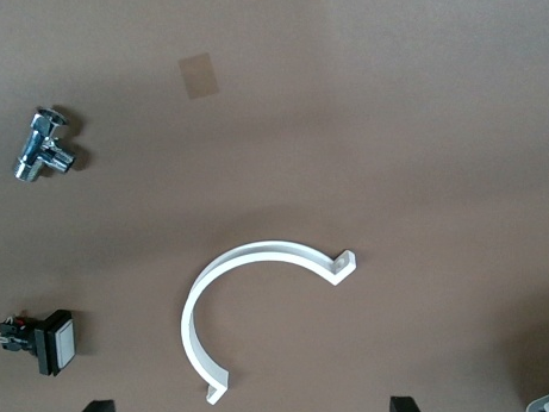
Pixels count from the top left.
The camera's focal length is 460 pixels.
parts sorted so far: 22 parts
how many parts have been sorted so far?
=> 22 parts
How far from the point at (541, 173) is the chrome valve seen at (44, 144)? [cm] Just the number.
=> 39.9
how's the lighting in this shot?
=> A bit dim, with soft shadows
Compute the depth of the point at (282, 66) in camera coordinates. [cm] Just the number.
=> 35.1
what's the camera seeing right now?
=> A plain brownish surface with a few hardware parts spread out on it, including a white curved piece, a chrome fitting and a black part with a pale square face.
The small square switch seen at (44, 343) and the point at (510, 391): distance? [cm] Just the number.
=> 45.5
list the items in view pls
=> A chrome pipe fitting, a white C-shaped part, a black switch-like part with a pale face, a small tan square, and some partly visible bits at the bottom and right edges.
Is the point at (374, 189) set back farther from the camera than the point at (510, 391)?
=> no
